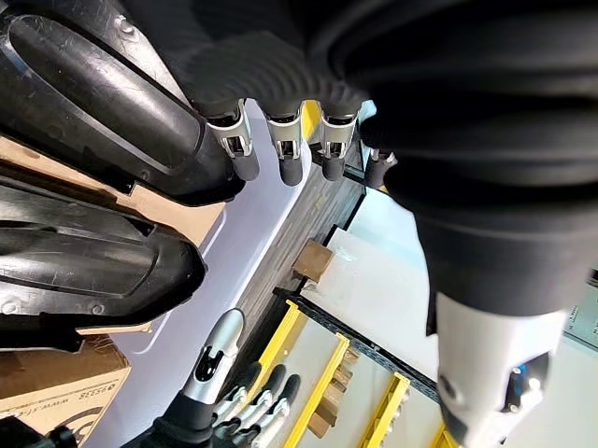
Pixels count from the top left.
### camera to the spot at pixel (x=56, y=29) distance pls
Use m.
roughly 0.187 meters

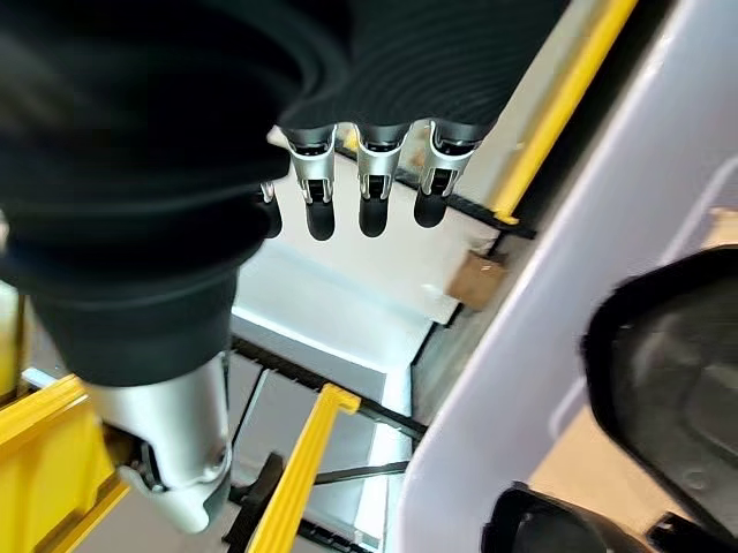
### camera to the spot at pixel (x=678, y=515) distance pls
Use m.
roughly 0.146 meters

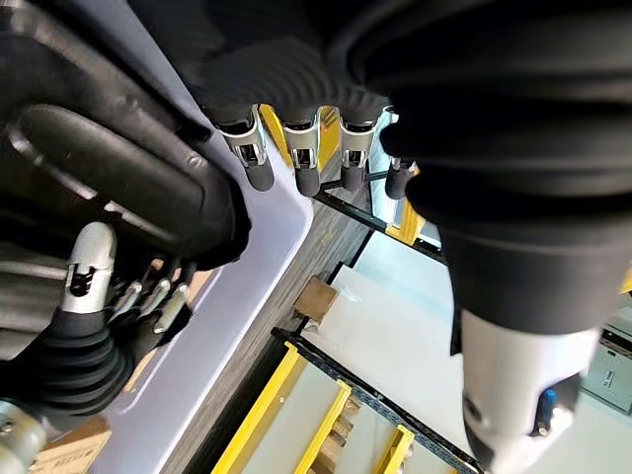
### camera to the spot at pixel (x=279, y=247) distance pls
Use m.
roughly 0.479 meters

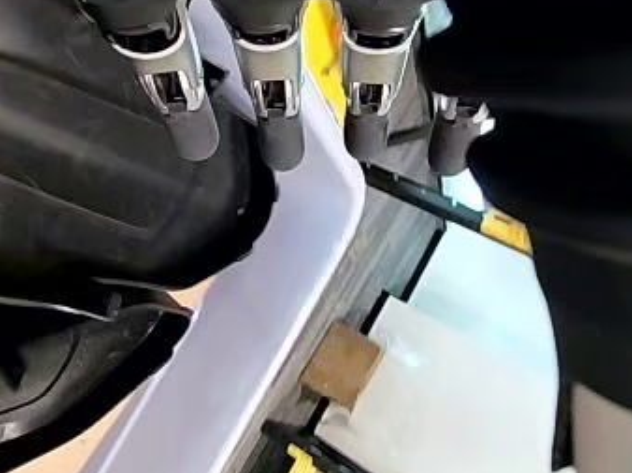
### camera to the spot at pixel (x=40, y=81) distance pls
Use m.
roughly 0.231 meters

